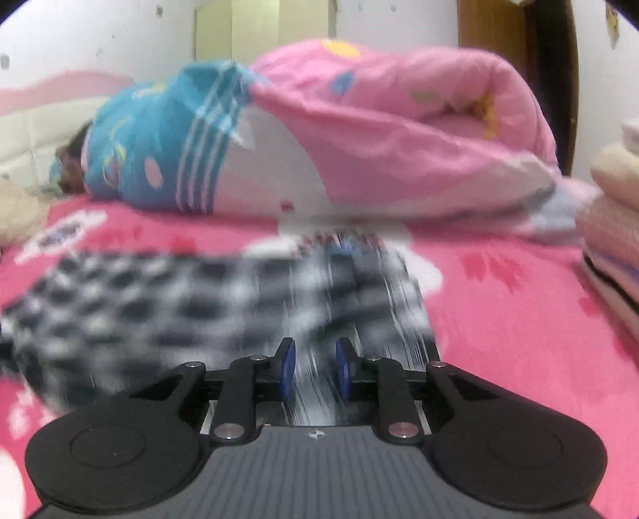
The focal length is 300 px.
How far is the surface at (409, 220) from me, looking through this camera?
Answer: 0.421 metres.
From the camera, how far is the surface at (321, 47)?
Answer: 0.562 metres.
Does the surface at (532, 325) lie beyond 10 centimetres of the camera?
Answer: Yes.
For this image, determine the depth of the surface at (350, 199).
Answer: 0.385 metres.
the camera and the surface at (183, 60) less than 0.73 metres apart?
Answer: No.
